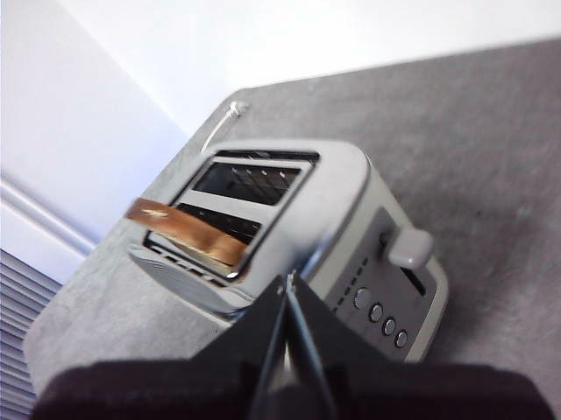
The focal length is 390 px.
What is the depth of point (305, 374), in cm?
9.3
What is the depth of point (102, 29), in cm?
121.3
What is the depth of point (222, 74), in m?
1.023
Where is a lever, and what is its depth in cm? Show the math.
Pixel: (409, 248)
Endpoints: (391, 242), (430, 254)
Size in pixels = √((430 − 391)² + (254 − 242)²) = 41 px
Physical size ≈ 2.5 cm
Distance from the camera = focal length × physical size / size in pixels = 390 × 2.5 / 41 = 23.8 cm
